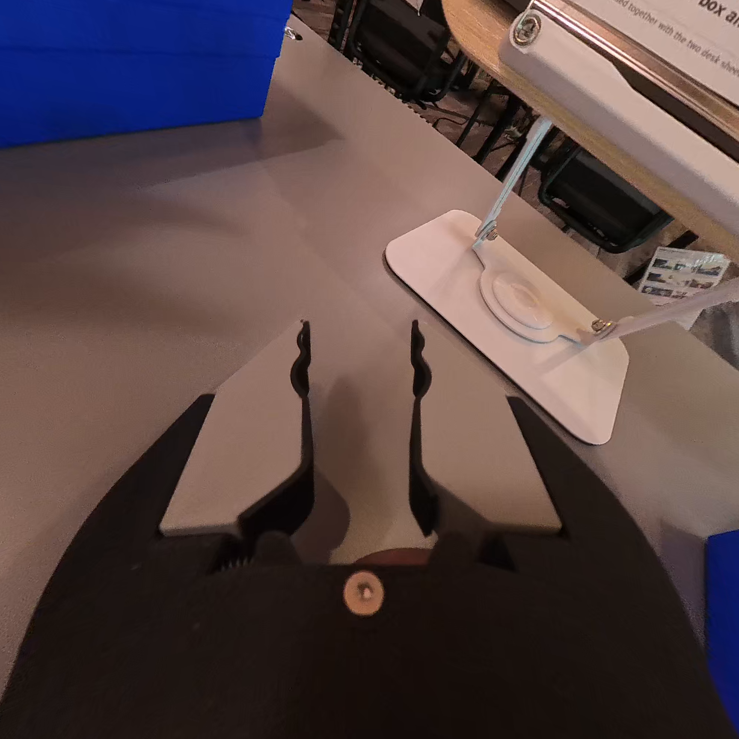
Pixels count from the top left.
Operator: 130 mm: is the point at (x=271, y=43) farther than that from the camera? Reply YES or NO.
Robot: YES
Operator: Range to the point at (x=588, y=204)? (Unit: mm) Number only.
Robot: 1510
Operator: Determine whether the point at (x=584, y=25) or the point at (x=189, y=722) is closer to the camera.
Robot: point at (x=189, y=722)
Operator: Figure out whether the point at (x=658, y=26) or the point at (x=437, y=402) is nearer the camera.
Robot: point at (x=437, y=402)
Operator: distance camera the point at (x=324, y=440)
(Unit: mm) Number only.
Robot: 178
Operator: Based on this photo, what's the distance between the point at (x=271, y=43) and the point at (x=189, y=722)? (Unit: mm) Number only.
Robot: 376
